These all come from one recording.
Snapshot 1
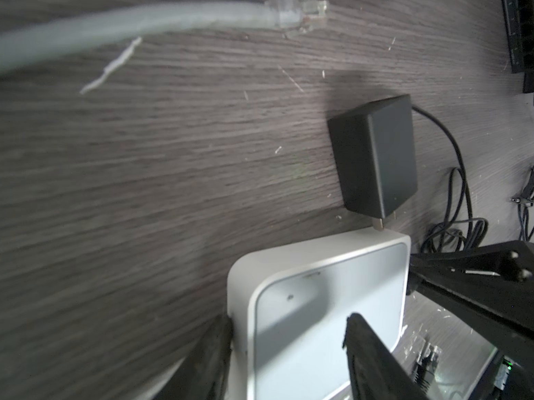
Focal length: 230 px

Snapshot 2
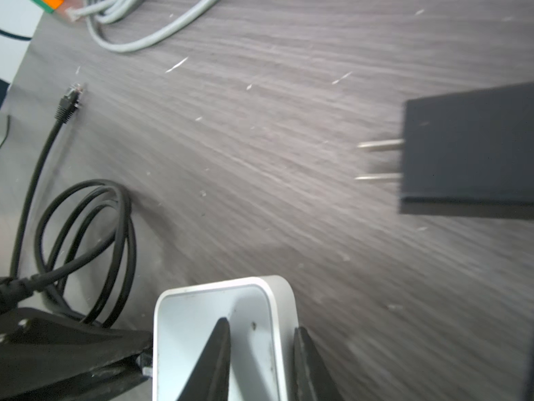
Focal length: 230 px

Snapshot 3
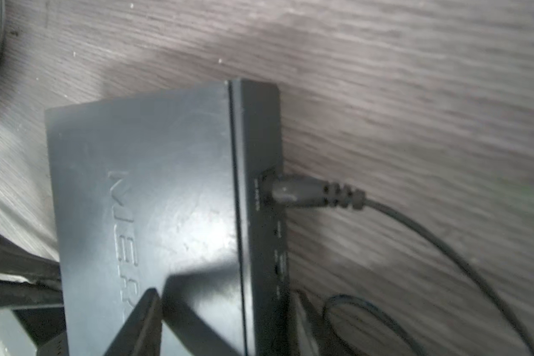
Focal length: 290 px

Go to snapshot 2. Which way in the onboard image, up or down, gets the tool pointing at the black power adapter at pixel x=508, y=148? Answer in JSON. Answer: {"answer": "up"}
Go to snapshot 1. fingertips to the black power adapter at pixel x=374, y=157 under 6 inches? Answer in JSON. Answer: {"answer": true}
